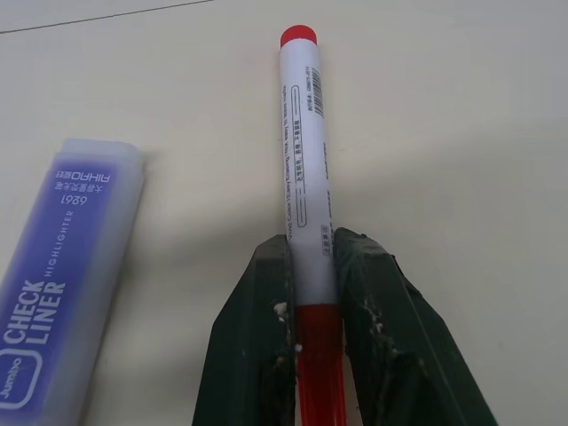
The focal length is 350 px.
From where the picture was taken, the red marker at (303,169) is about 10 cm away.
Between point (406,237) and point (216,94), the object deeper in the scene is point (216,94).
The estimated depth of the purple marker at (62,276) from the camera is 9 cm.
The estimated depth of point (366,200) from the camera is 11 cm.
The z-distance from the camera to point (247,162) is 11 cm.
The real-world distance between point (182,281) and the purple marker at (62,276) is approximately 3 cm.
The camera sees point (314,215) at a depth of 10 cm.
